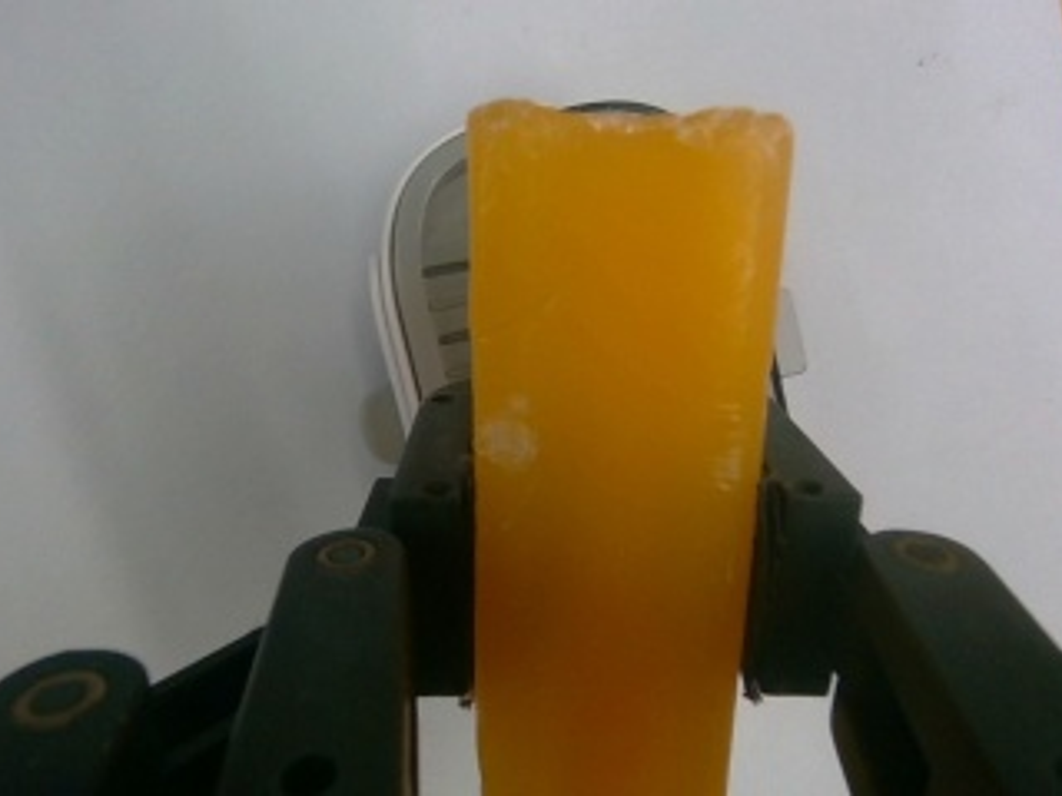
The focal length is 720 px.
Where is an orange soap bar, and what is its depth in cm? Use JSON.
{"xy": [625, 203], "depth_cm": 6.8}
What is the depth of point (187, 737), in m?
0.06
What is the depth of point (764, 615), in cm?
7.8
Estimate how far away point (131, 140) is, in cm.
19.8
